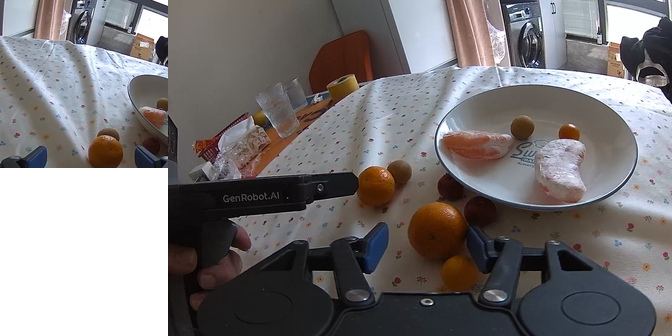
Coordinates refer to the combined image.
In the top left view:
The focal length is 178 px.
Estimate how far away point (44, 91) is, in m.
0.267
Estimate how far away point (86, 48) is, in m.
0.469
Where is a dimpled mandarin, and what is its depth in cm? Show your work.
Pixel: (105, 153)
Endpoints: (92, 166), (117, 141)
Size in pixels = sqrt((117 - 92)^2 + (166 - 141)^2) = 35 px
Actual size: about 3.8 cm
Distance = focal length * actual size / size in pixels = 178 * 3.8 / 35 = 19.3 cm
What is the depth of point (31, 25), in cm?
103.0
